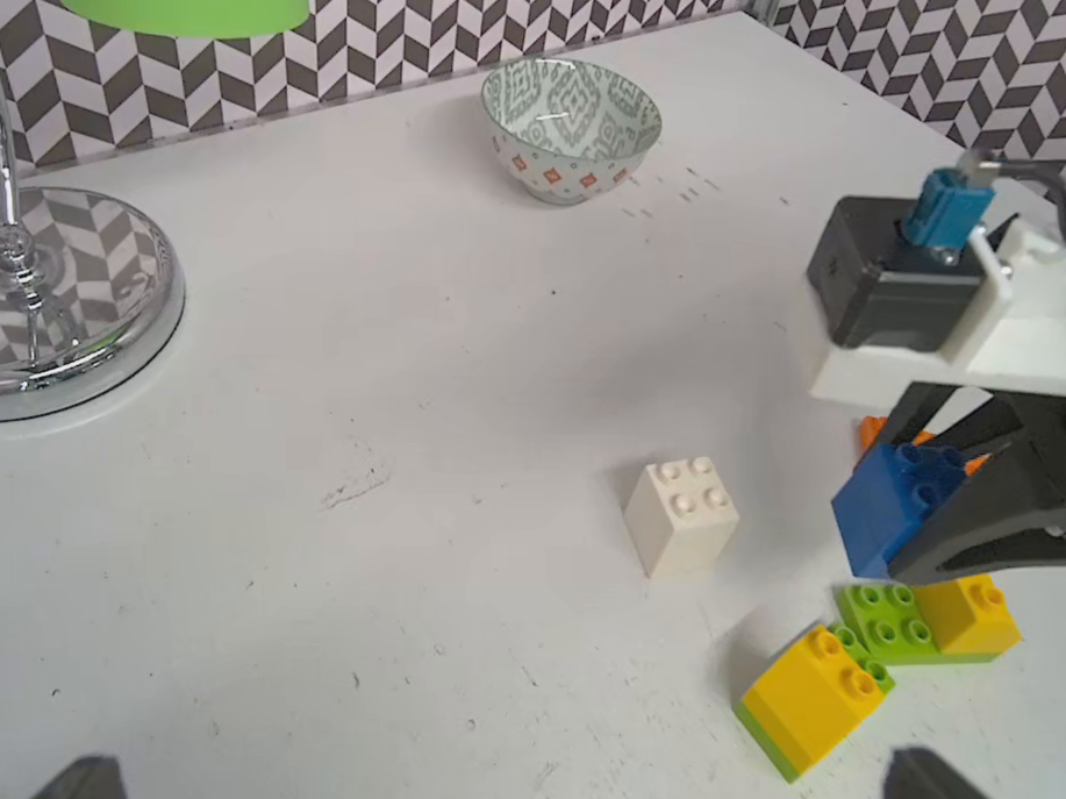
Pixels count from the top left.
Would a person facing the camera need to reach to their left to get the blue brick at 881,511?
yes
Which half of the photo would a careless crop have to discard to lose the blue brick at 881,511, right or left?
right
